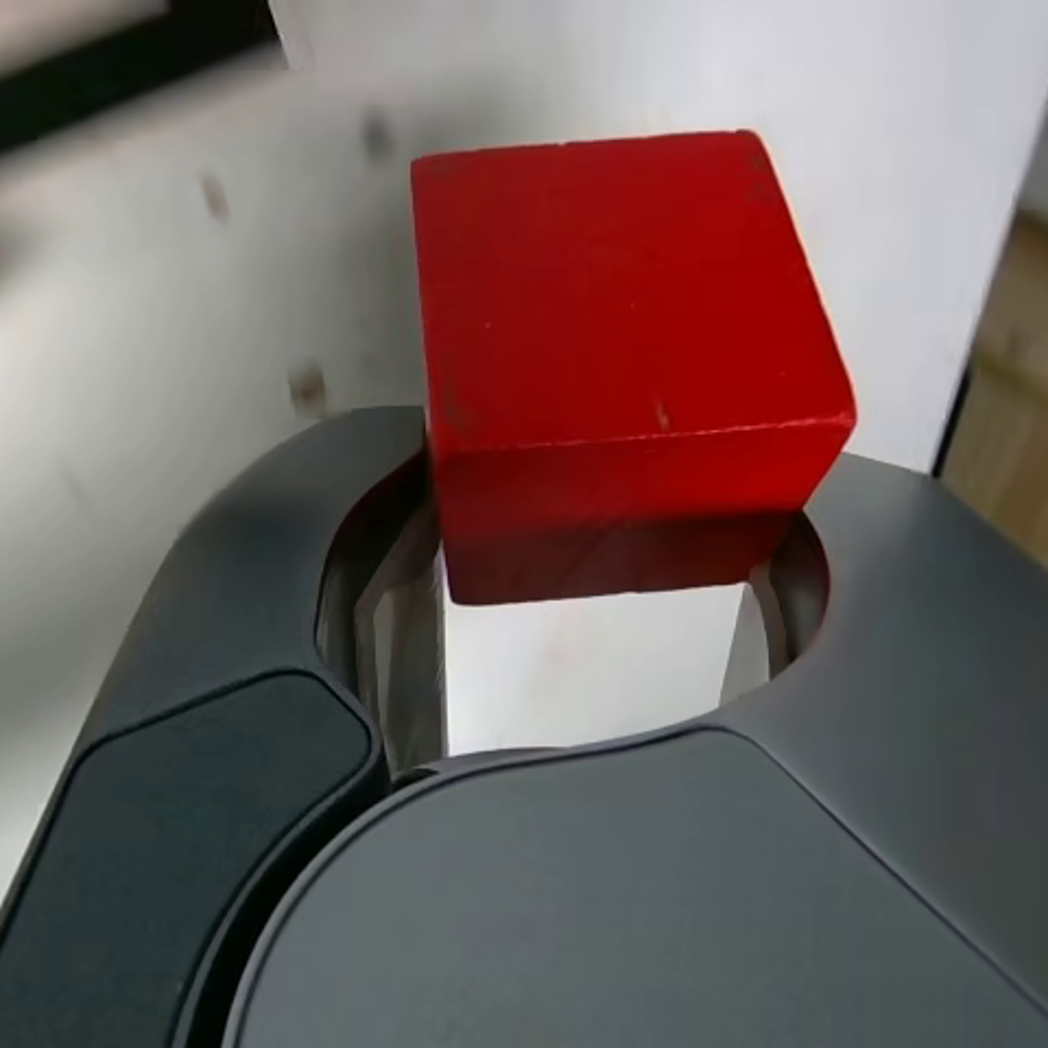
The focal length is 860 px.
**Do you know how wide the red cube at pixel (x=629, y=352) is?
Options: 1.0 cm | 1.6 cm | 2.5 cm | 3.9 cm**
3.9 cm

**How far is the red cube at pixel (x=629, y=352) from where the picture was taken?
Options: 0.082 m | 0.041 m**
0.082 m

